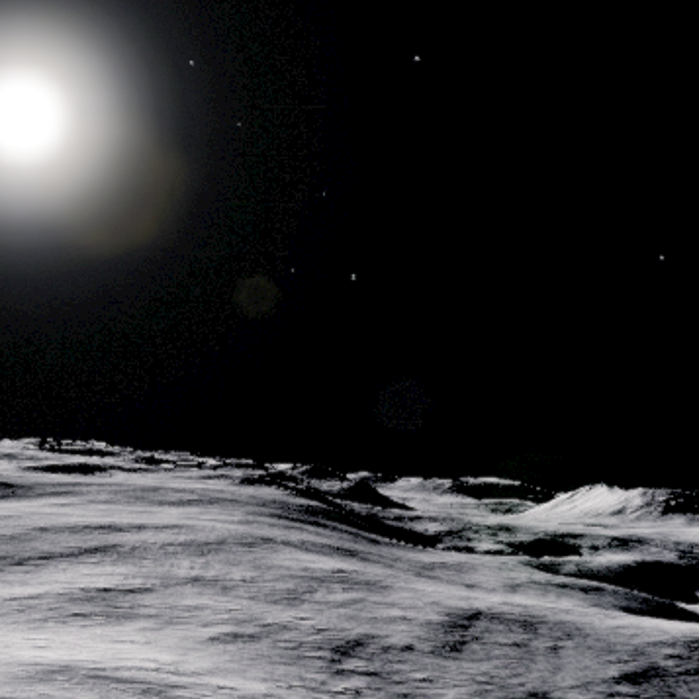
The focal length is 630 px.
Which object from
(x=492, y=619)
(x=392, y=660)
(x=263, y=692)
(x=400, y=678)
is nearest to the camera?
(x=263, y=692)

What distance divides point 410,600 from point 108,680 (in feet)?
121

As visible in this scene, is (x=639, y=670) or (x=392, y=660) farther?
(x=639, y=670)

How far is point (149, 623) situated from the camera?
4232cm

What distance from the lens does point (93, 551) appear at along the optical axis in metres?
70.8

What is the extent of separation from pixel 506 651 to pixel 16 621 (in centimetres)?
3420

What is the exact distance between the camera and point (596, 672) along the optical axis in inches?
1714

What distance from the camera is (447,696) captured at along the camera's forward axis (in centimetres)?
3538

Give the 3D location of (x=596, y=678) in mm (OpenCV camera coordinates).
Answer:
(16106, 22062, 42334)

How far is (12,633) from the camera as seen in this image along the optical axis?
3715cm

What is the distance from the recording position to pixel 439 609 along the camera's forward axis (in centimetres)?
5598

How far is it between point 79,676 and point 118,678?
5.44ft

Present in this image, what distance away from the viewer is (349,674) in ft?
119

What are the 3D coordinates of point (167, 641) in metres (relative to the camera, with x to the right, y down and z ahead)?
(-11.24, 18.11, 37.73)

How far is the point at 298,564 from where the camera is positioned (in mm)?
71971

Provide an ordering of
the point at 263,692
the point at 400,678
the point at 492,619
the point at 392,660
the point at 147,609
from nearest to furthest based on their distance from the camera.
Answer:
the point at 263,692
the point at 400,678
the point at 392,660
the point at 147,609
the point at 492,619

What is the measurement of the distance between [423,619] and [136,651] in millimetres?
25908

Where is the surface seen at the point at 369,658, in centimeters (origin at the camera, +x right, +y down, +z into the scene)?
(108, 1995, 3992)

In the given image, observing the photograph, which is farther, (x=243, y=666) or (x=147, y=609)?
(x=147, y=609)

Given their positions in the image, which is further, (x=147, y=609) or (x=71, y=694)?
(x=147, y=609)

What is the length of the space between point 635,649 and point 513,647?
10809mm

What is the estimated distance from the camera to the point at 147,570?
204 ft

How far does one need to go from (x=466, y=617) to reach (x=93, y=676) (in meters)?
35.8
